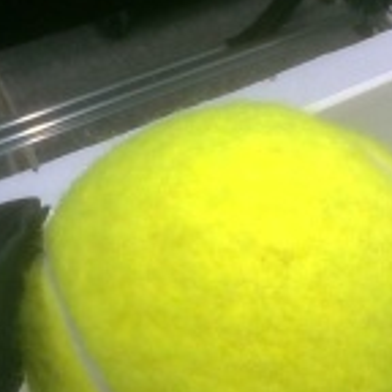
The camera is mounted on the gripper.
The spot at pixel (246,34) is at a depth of 1.4 m.
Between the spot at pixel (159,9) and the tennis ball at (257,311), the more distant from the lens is the spot at pixel (159,9).
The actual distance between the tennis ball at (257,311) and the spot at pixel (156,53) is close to 1.3 m.
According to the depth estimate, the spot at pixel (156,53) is 1.3 m from the camera.
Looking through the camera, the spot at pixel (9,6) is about 1.1 m away.
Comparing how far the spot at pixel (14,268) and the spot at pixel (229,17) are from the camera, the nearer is the spot at pixel (14,268).
